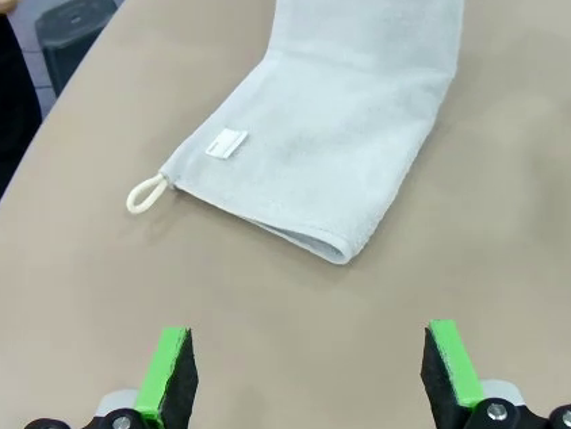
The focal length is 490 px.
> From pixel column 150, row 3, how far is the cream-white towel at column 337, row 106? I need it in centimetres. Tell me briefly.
roughly 29.1 cm
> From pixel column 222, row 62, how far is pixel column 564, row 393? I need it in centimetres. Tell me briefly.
roughly 41.5 cm
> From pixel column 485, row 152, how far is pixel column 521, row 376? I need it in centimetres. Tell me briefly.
roughly 19.4 cm
